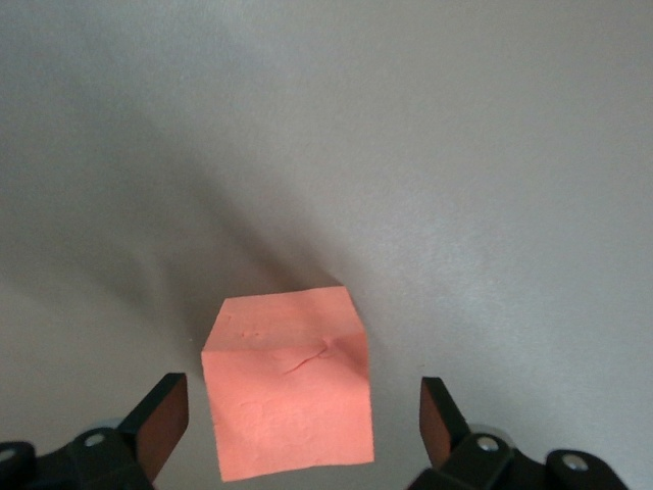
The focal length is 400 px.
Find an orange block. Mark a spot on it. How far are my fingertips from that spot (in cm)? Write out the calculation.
Where the fingertips would meet: pixel (304, 398), depth ≈ 16.4 cm
Orange block: pixel (287, 382), depth ≈ 13.3 cm
Forward = object depth - fingertip depth = 13.3 - 16.4 = -3.1 cm
Right of the fingertips ≈ -0.4 cm
Down from the fingertips ≈ -1.7 cm
Straight-line distance = √(forward² + right² + down²) = √((-3.1)² + (-0.4)² + (-1.7)²) = 3.6 cm
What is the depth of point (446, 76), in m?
0.183
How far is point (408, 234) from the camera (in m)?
0.197
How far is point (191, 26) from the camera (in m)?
0.171
